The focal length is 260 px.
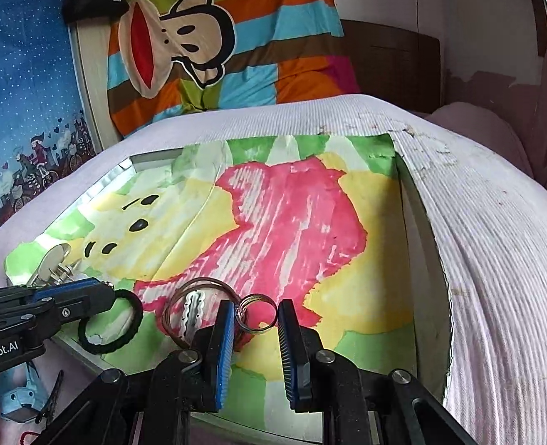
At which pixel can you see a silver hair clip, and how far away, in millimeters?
[188,312], 145 millimeters

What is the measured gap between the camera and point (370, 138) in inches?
9.22

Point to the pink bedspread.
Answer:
[500,295]

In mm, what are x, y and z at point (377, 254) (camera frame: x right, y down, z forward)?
(74, 21, 169)

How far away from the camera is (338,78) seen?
1143 millimetres

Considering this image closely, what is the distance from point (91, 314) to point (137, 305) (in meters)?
0.036

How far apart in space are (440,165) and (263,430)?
0.973 feet

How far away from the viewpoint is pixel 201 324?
0.138 metres

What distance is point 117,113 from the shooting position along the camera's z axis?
3.761 feet

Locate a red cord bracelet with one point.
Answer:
(26,437)

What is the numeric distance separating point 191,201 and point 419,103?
5.172 feet

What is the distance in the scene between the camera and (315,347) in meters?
0.082

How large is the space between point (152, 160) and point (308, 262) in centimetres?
26.0

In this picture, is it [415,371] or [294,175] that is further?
[294,175]

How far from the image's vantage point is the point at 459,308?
0.123 meters

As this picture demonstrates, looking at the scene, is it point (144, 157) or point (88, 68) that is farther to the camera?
point (88, 68)

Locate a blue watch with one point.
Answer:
(22, 395)

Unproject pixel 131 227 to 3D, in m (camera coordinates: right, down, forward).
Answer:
(-0.145, 0.003, 0.233)

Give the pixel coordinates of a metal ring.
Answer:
(257, 313)

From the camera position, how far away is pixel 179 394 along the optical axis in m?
0.056

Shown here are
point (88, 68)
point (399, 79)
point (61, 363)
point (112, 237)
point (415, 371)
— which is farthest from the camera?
point (399, 79)

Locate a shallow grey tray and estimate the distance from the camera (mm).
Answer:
(423, 233), 146 mm

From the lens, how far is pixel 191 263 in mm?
185
